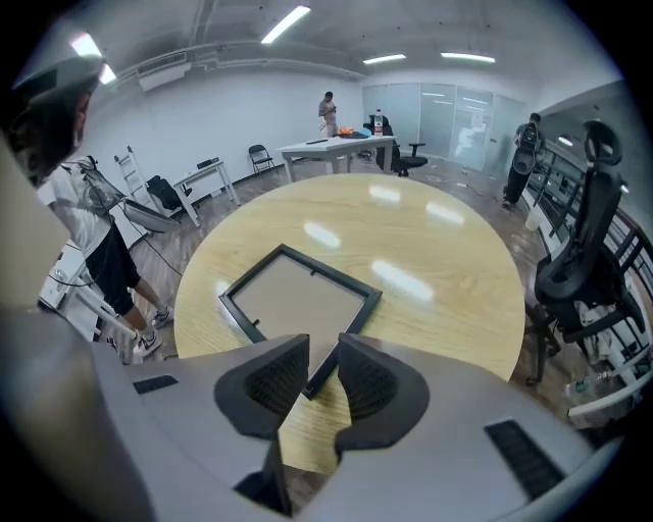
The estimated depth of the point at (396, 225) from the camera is 25.3 centimetres.
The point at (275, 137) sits 343.6 centimetres from the camera.
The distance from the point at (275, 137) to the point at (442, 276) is 488.3 centimetres.
